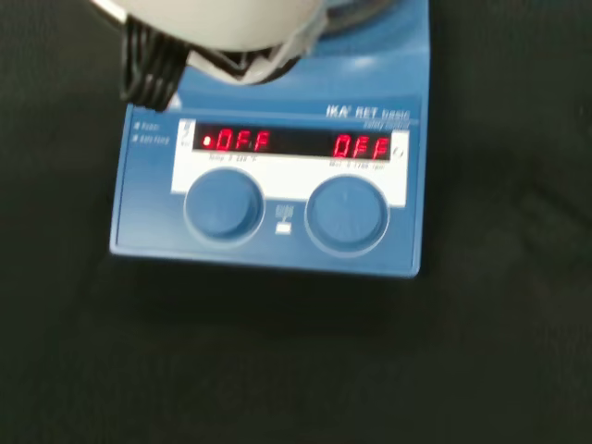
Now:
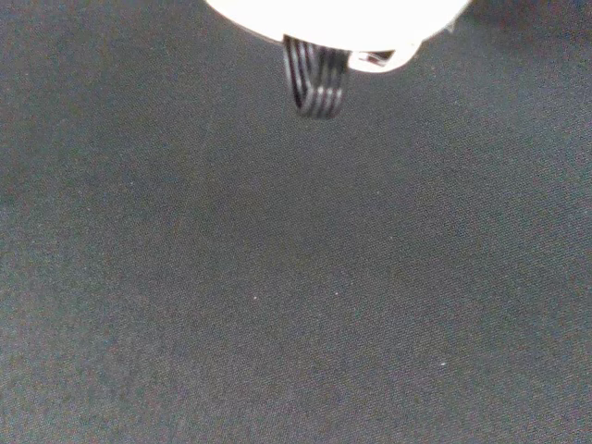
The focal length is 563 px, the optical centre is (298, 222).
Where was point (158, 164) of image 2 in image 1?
out of view
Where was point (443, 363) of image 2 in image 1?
out of view
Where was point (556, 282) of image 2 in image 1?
out of view
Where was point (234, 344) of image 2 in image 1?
out of view
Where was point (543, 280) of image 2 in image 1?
out of view
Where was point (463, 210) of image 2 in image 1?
out of view
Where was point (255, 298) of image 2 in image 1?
out of view
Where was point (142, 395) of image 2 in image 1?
out of view
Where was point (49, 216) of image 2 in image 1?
out of view
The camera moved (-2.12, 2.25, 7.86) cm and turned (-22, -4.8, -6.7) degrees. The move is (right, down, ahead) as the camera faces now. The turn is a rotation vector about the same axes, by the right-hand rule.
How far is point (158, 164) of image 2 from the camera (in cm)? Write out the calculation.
Same point in image 1: out of view, so can't triangulate
Estimated depth ≈ 21.9 cm
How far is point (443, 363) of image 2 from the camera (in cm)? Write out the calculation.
Same point in image 1: out of view, so can't triangulate
Estimated depth ≈ 20.3 cm
